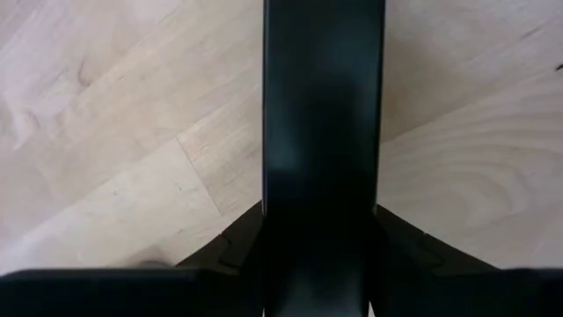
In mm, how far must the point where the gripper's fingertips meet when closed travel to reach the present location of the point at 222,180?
56

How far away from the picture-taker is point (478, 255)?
11.7 cm

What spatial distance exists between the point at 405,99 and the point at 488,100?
27 millimetres

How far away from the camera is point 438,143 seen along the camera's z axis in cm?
10.9

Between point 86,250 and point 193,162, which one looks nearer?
point 193,162

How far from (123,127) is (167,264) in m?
0.088

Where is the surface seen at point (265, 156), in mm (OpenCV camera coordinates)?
(-5, -1, 75)

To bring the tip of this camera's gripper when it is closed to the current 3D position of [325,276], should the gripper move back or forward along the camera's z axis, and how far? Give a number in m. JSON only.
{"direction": "back", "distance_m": 0.033}

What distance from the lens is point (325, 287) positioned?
0.076m

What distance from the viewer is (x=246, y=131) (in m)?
0.134

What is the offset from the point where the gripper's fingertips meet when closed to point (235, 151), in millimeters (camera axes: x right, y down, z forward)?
(-34, -23, 30)

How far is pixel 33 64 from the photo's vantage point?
0.541ft

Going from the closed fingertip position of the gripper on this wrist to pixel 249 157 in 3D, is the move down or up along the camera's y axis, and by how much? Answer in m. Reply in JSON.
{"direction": "up", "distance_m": 0.020}

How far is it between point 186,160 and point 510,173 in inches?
5.62

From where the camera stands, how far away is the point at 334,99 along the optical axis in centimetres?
7.2

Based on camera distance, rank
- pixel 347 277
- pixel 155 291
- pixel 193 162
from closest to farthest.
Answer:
pixel 155 291, pixel 347 277, pixel 193 162

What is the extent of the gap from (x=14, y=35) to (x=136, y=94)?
3.46 inches

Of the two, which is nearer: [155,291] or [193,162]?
[155,291]

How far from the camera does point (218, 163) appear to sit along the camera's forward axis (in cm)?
14.4

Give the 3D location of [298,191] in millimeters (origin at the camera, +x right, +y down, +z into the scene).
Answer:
(4, 8, 75)

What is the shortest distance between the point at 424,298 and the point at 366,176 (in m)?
0.030

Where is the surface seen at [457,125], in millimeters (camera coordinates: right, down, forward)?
(65, -13, 105)

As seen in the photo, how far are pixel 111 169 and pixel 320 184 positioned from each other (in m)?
0.148

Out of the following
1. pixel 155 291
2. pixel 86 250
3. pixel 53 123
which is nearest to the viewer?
pixel 155 291

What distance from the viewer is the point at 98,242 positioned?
0.193 metres

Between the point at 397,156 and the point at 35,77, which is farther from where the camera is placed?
the point at 35,77

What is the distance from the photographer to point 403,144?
0.113 metres
